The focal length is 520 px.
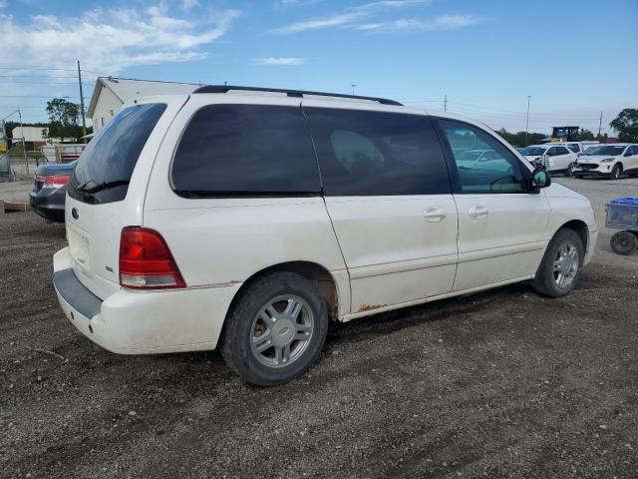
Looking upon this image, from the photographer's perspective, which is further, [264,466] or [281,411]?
[281,411]

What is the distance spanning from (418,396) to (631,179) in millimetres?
27028

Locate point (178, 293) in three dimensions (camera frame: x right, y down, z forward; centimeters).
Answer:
(-77, 30, 287)

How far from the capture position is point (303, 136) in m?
3.42

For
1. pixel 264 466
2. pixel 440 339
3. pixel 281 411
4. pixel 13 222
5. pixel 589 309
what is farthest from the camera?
pixel 13 222

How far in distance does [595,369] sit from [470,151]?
1.92 metres

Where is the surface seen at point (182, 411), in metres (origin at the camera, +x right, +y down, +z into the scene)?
(-0.81, 1.02, 3.09)

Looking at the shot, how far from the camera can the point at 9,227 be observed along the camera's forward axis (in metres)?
9.60

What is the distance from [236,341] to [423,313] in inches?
85.2

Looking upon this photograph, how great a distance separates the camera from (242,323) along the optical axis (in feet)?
10.3

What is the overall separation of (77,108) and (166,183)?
82620 mm

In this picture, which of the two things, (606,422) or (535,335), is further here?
(535,335)

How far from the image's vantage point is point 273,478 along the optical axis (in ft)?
8.19

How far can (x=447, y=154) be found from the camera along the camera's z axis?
4.12 meters

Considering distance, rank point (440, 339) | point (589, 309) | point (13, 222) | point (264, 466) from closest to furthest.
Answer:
point (264, 466) < point (440, 339) < point (589, 309) < point (13, 222)

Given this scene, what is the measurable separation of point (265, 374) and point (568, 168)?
2790 centimetres

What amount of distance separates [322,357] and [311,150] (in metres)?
1.51

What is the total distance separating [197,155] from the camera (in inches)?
118

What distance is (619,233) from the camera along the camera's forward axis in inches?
301

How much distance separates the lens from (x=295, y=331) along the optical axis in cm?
343

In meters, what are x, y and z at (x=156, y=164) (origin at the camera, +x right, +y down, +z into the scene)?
(-0.90, -0.42, 2.88)

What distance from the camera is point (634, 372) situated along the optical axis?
367cm

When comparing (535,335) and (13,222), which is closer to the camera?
(535,335)
